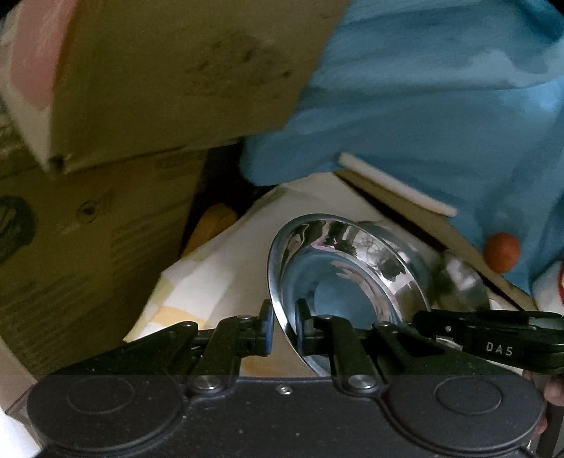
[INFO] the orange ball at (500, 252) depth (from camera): 0.334 m.
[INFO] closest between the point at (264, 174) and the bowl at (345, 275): The bowl at (345, 275).
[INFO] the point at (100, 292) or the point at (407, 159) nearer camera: The point at (100, 292).
